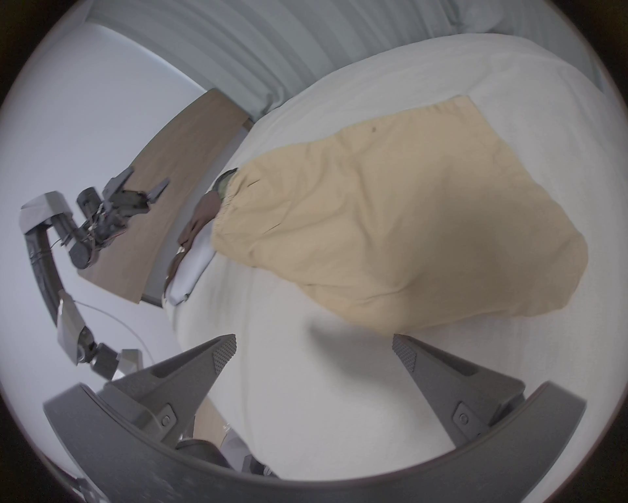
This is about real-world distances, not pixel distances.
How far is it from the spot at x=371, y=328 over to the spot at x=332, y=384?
In the real scene, the spot at x=371, y=328 and the spot at x=332, y=384 are separated by 2.3 inches, point to point.
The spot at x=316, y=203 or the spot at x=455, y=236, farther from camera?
Seen from the camera, of the spot at x=316, y=203 and the spot at x=455, y=236 the further one is the spot at x=316, y=203.
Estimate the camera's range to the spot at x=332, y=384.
The z-distance from the camera to the spot at x=332, y=384 is 4.7 inches.
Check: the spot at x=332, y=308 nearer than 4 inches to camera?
no
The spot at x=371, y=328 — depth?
Looking through the camera, the spot at x=371, y=328 is about 4.7 inches away.
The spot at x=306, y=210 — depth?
Looking through the camera, the spot at x=306, y=210 is about 8.1 inches away.
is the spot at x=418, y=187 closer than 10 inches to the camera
yes
